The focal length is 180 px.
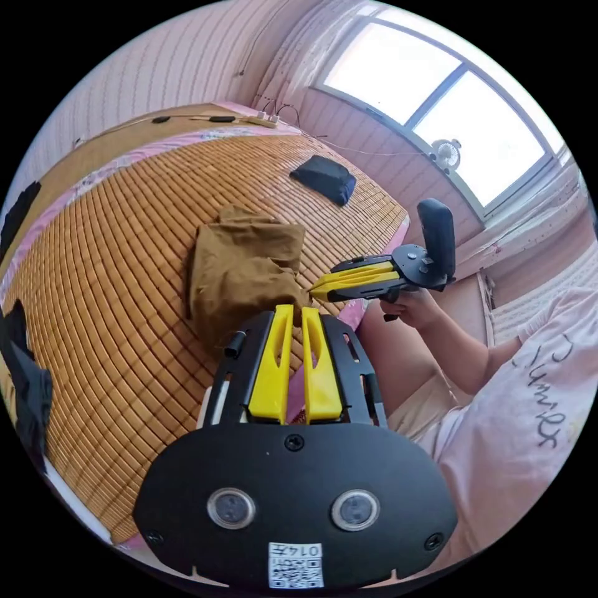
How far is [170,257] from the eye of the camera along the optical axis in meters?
0.24

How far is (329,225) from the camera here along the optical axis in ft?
1.36

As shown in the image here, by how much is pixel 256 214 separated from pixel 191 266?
0.18m

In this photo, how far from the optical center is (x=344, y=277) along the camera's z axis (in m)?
0.21

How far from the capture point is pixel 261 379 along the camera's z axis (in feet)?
0.23

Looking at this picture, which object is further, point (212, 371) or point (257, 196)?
point (257, 196)

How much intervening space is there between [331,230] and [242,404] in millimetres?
429

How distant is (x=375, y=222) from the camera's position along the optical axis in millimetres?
522

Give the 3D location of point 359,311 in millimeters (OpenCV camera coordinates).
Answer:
(121, 14, 358)

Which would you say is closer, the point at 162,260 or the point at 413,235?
the point at 162,260

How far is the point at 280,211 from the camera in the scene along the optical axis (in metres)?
0.37

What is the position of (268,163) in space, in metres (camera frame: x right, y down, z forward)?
(-0.107, -0.450, 0.443)

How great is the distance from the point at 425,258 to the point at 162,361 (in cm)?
37.7

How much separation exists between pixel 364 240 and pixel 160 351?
0.51 meters

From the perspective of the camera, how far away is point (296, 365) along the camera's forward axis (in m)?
0.26

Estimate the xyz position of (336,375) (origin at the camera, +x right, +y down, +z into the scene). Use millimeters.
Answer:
(16, 32, 75)

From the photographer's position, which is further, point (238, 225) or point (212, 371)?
point (238, 225)

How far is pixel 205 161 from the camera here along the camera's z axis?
1.159ft

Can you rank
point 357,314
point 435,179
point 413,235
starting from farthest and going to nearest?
1. point 413,235
2. point 435,179
3. point 357,314

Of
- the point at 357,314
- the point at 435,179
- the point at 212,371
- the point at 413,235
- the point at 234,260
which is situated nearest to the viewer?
the point at 212,371

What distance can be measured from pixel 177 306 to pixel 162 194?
28.3cm

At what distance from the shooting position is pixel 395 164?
0.89m

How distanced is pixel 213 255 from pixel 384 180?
53.66 inches
